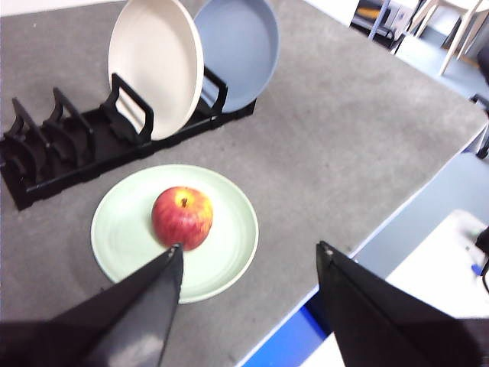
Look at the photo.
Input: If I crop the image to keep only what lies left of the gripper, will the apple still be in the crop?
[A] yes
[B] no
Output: A
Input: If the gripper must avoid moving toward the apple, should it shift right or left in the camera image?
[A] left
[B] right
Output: B
